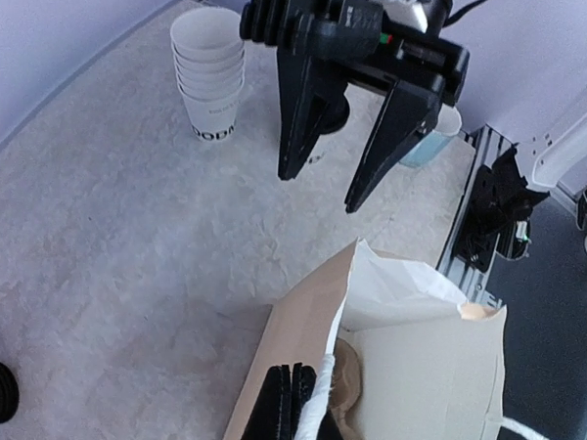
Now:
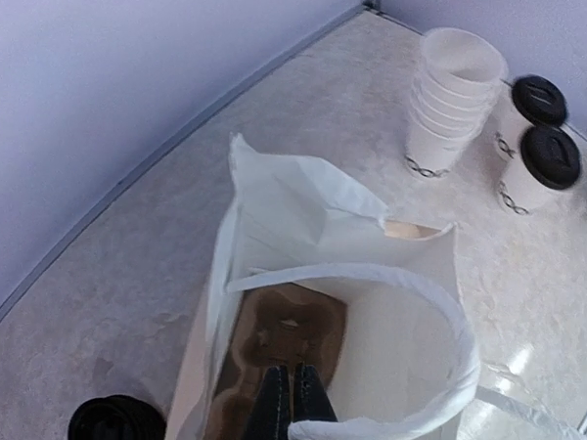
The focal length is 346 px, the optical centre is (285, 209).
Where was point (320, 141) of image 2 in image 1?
[123, 120]
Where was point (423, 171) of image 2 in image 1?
[205, 135]
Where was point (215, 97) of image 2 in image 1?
[45, 92]
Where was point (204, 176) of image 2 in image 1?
[32, 162]
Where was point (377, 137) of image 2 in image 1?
[172, 111]
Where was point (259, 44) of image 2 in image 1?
[81, 41]
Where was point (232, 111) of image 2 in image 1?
[56, 104]
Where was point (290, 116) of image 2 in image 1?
[101, 102]
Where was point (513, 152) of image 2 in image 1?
hidden
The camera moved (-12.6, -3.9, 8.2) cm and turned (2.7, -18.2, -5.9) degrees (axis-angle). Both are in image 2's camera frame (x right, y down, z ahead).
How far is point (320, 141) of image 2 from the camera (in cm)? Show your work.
In image 1: (123, 120)
Lens distortion: too large to triangulate
Estimated depth ≈ 49.1 cm
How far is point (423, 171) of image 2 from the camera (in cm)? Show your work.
In image 1: (205, 135)
Lens distortion: too large to triangulate
Estimated depth ≈ 42.6 cm
